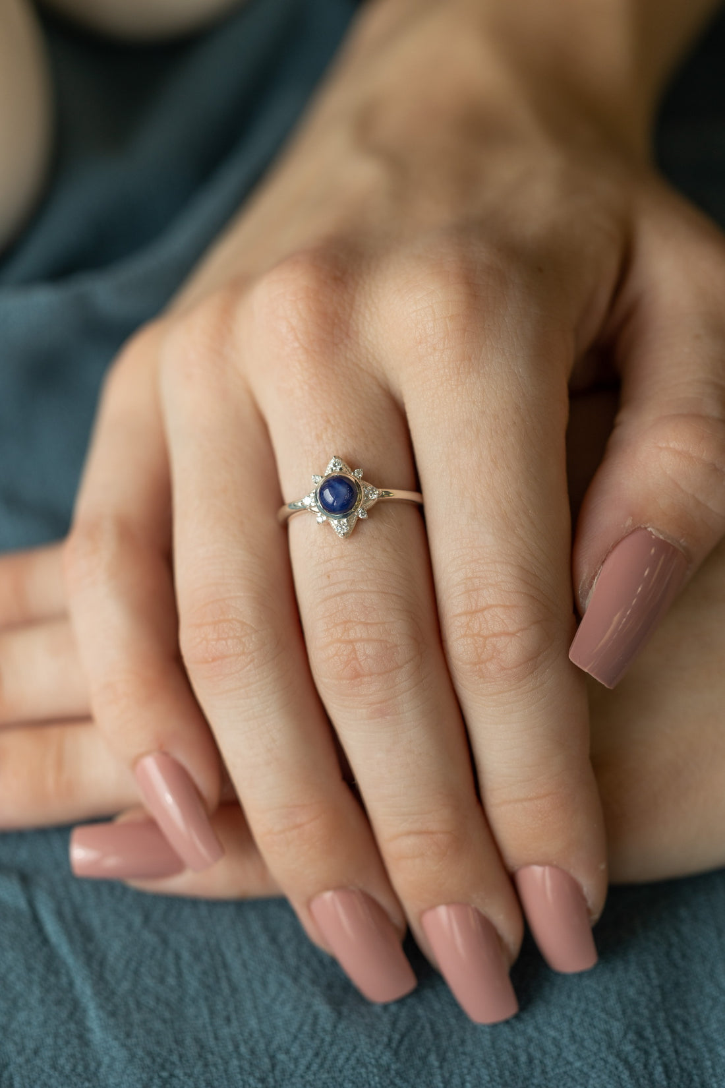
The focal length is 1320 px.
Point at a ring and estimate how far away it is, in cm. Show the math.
Pixel: (343, 497)
Edge pixels: (281, 507), (418, 490)
Size in pixels = sqrt((418 - 281)^2 + (507 - 490)^2) = 138 px
Real size: about 1.8 cm
Depth = focal length * real size / size in pixels = 1320 * 1.8 / 138 = 17.2 cm
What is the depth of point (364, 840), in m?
0.182
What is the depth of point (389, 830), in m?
0.176
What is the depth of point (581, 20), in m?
0.235
